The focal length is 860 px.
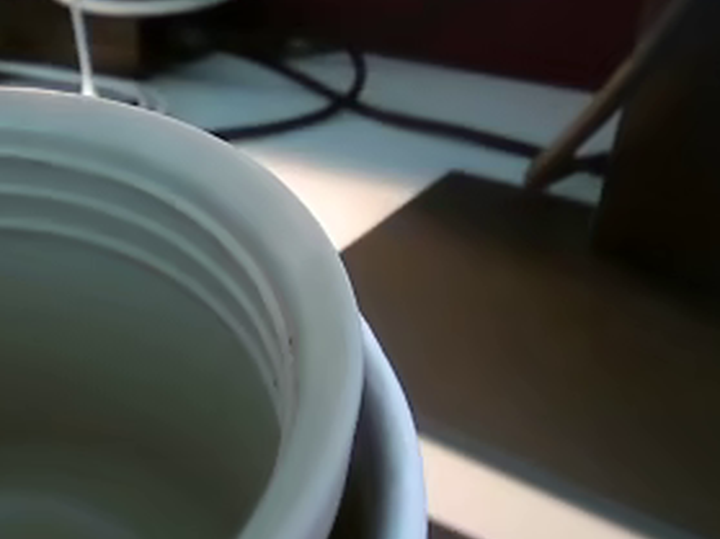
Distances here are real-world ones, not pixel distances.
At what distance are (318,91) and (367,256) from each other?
23.8 cm

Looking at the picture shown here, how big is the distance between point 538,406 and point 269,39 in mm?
445

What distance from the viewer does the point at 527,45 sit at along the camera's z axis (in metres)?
0.587

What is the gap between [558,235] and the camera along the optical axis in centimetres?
36.8

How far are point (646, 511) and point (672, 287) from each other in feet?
0.401

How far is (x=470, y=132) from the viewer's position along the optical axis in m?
0.491

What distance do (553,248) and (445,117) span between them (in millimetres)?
187

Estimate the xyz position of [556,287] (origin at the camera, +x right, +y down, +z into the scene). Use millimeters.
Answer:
(70, 6, 328)

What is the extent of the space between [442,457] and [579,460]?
0.116 feet

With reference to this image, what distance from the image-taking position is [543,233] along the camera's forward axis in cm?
37.0

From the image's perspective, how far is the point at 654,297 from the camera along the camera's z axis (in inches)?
12.73

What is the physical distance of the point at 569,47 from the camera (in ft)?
1.885

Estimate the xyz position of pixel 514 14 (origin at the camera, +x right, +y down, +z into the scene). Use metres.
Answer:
(0.101, -0.170, 0.583)

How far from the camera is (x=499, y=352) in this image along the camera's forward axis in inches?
11.37

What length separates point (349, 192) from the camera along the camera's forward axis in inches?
16.38

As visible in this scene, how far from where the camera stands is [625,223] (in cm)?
34.0

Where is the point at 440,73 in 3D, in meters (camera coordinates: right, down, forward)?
(0.055, -0.138, 0.611)
